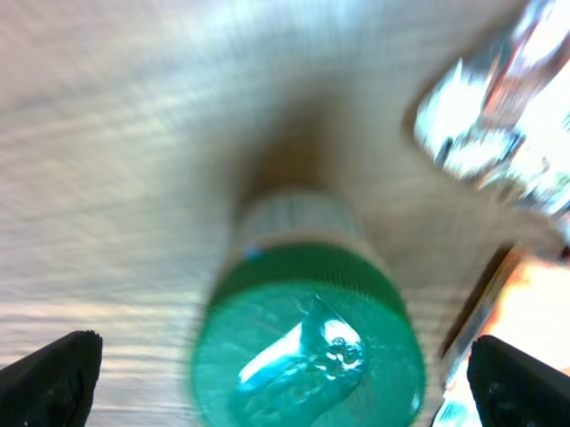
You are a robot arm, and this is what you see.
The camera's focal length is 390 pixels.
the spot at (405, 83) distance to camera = 6.2 in
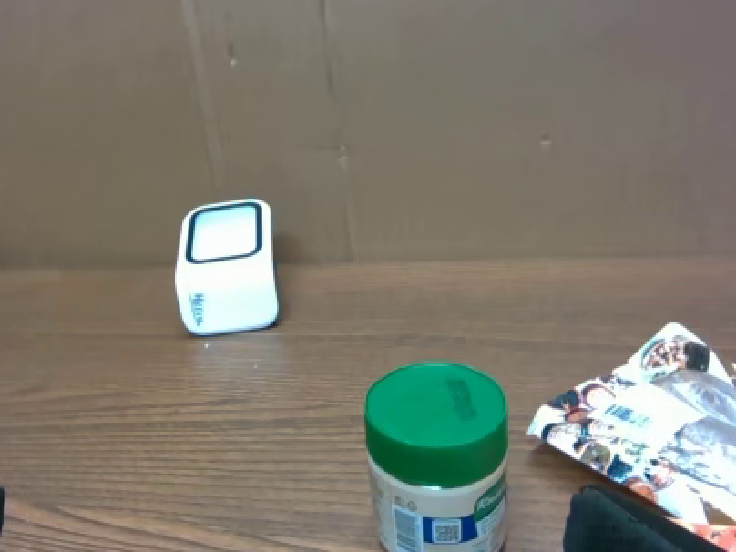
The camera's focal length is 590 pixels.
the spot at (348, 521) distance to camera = 12.8 in
